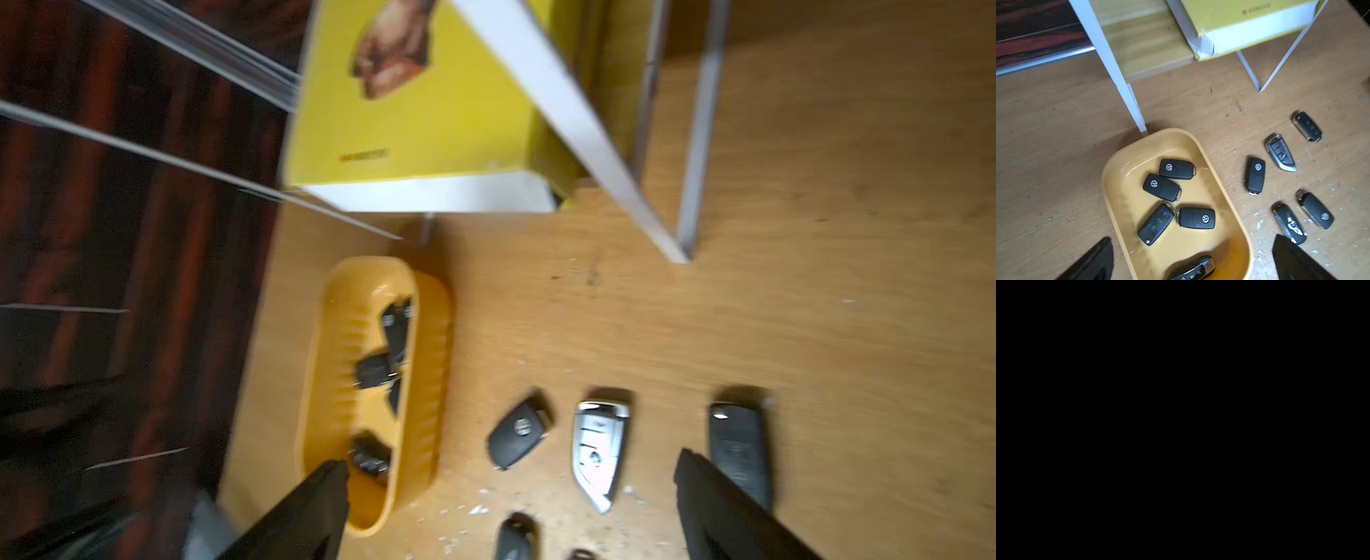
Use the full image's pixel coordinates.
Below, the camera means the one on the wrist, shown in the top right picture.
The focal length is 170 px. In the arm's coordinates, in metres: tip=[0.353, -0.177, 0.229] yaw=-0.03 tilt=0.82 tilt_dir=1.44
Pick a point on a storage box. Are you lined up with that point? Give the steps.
Storage box: at (1112, 164)
Spot straight below the gripper: (1179, 223)
Offset right in the picture ≈ -0.111 m
Offset up in the picture ≈ 0.084 m
Picture right, in the arm's axes = (cos(yaw), sin(yaw)) = (cos(-0.03), sin(-0.03)) = (1.000, -0.030)
Picture up, in the arm's axes = (-sin(yaw), cos(yaw)) = (0.030, 1.000)
Move = offset right × picture right + offset up × picture up = -0.111 × (1.000, -0.030) + 0.084 × (0.030, 1.000) = (-0.108, 0.087) m
New position = tip + move = (0.353, -0.177) + (-0.108, 0.087) = (0.245, -0.090) m
Distance to move = √((-0.108)² + 0.087²) = 0.139 m
Lined up (within 0.02 m)? 0.139 ≥ 0.02, so no
